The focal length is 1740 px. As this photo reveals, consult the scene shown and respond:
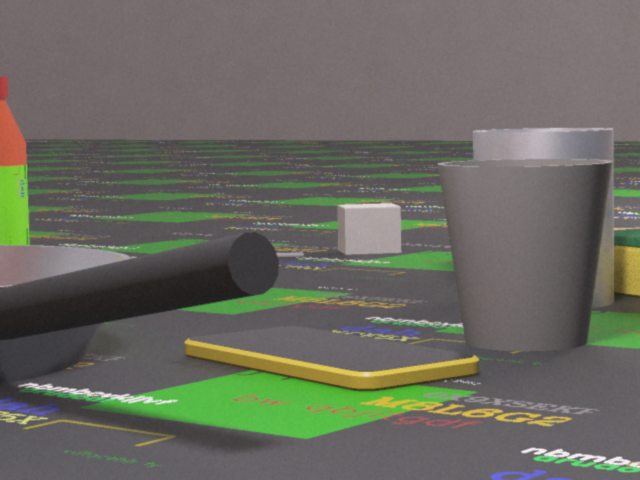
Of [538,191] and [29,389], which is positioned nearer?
[29,389]

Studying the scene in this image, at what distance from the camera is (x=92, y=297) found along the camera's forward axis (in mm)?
651

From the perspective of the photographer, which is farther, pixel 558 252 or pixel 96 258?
pixel 96 258

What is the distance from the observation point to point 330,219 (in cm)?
166.9

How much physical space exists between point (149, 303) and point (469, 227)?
22.9 cm

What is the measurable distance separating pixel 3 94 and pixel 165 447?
0.511 meters

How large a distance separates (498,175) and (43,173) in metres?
2.050

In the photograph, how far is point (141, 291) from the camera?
2.057ft

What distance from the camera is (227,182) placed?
2.392m

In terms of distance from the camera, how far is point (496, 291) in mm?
811

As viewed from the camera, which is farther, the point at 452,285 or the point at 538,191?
the point at 452,285

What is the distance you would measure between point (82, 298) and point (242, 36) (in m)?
3.854

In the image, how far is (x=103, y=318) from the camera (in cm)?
65.7

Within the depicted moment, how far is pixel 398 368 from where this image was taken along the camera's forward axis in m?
0.720

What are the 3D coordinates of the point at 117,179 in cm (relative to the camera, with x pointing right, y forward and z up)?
(-29.6, 253.5, 8.8)

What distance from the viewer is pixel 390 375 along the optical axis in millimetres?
715

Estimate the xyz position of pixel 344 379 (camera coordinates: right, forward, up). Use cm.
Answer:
(1.0, 71.7, -5.8)
